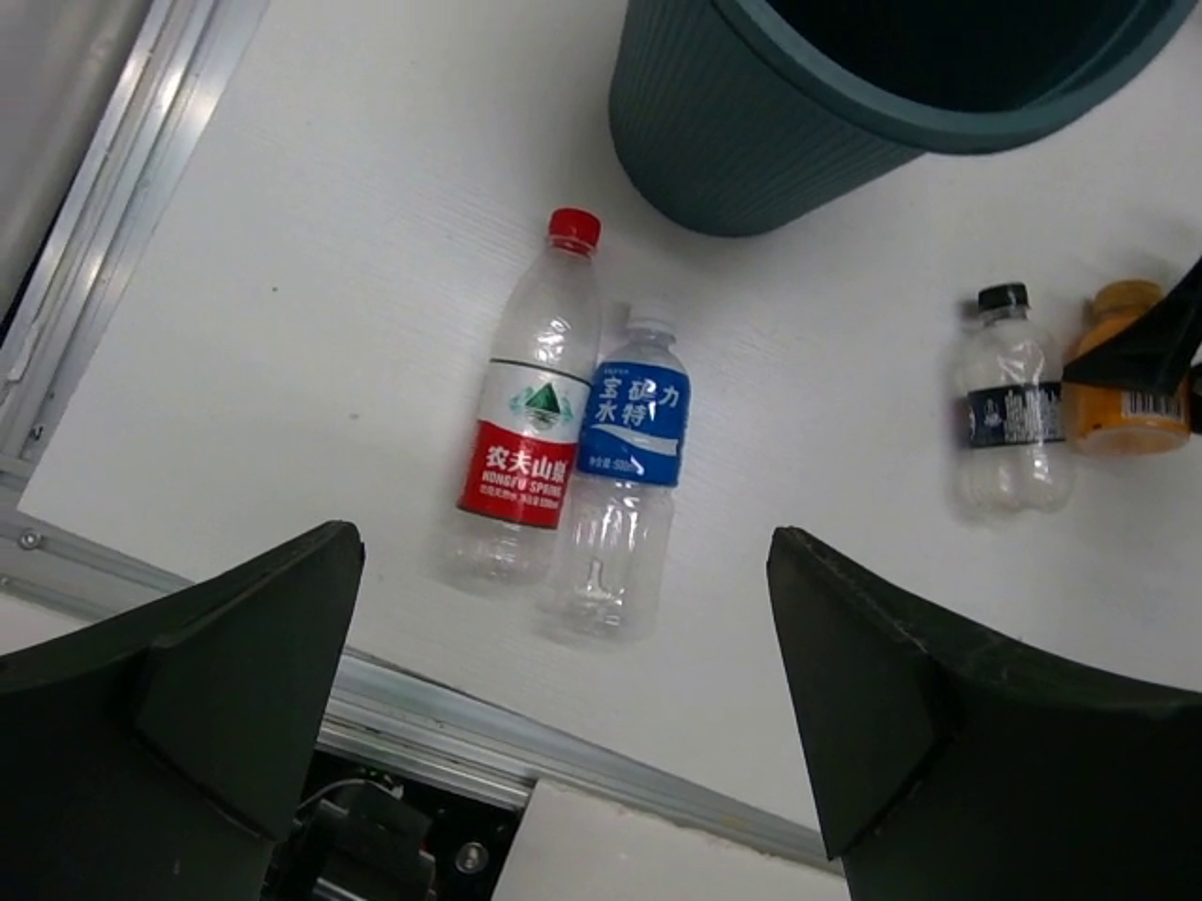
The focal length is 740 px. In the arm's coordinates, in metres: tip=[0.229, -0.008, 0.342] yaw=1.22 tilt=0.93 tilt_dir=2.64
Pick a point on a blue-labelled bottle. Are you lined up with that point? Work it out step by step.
Blue-labelled bottle: at (631, 432)
Where the gripper would land, going straight down: (486, 499)
Offset right in the picture ≈ 0.084 m
Offset up in the picture ≈ 0.039 m
Picture right, in the arm's axes = (cos(yaw), sin(yaw)) = (cos(1.22), sin(1.22)) = (0.344, 0.939)
Picture up, in the arm's axes = (-sin(yaw), cos(yaw)) = (-0.939, 0.344)
Move = offset right × picture right + offset up × picture up = 0.084 × (0.344, 0.939) + 0.039 × (-0.939, 0.344) = (-0.008, 0.092) m
Goal = tip + move = (0.229, -0.008) + (-0.008, 0.092) = (0.221, 0.084) m
Distance to move = √((-0.008)² + 0.092²) = 0.092 m
Lined up (within 0.02 m)? 0.092 ≥ 0.02, so no
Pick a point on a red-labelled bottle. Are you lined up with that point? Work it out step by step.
Red-labelled bottle: at (545, 346)
Where the gripper would land, going straight down: (486, 499)
Offset right in the picture ≈ 0.033 m
Offset up in the picture ≈ 0.089 m
Picture right, in the arm's axes = (cos(yaw), sin(yaw)) = (cos(1.22), sin(1.22)) = (0.344, 0.939)
Picture up, in the arm's axes = (-sin(yaw), cos(yaw)) = (-0.939, 0.344)
Move = offset right × picture right + offset up × picture up = 0.033 × (0.344, 0.939) + 0.089 × (-0.939, 0.344) = (-0.072, 0.062) m
Goal = tip + move = (0.229, -0.008) + (-0.072, 0.062) = (0.157, 0.054) m
Distance to move = √((-0.072)² + 0.062²) = 0.095 m
Lined up (within 0.02 m)? 0.095 ≥ 0.02, so no
